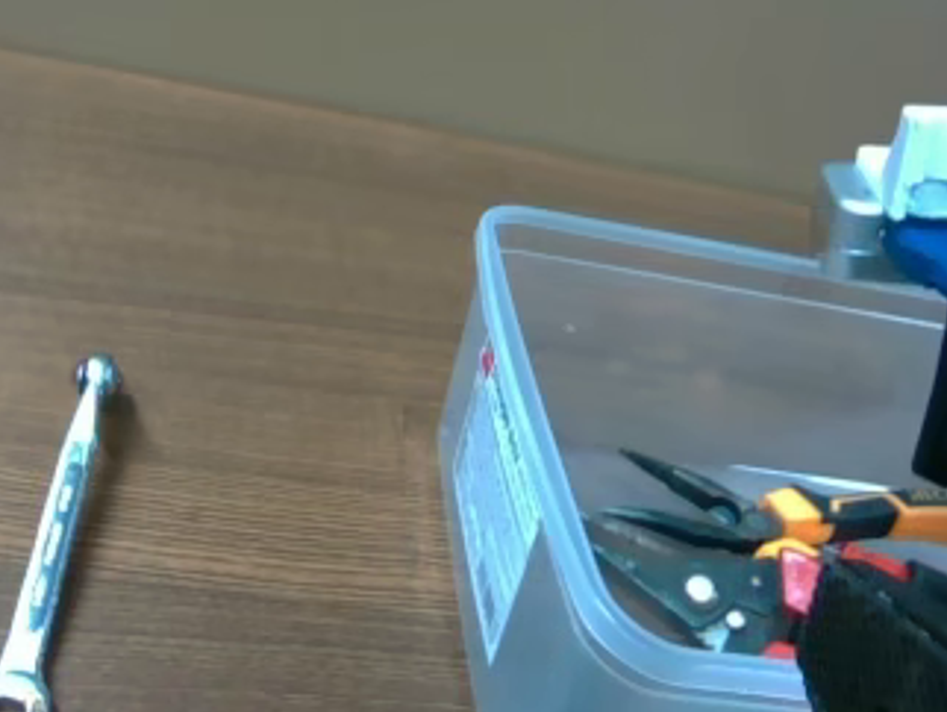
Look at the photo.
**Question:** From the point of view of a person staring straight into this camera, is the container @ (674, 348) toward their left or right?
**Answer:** Left

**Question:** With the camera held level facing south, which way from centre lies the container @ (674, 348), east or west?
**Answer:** West

